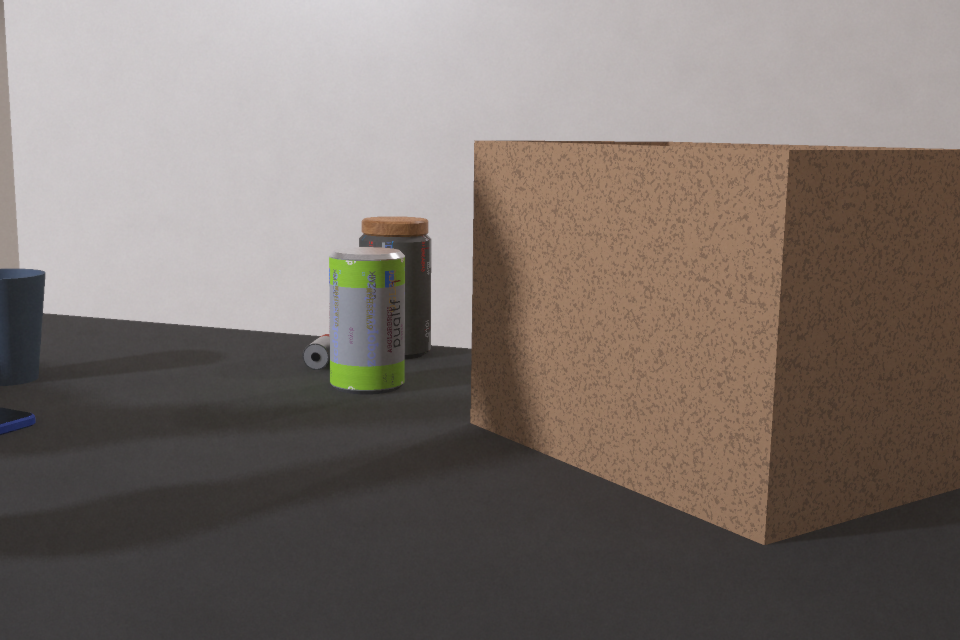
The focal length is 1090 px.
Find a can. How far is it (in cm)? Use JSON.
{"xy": [367, 319], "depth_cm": 92.7}
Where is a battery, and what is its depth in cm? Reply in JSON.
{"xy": [318, 353], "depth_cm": 102.9}
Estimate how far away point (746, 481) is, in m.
0.62
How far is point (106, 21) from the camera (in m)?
1.52
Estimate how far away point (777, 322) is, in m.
0.59
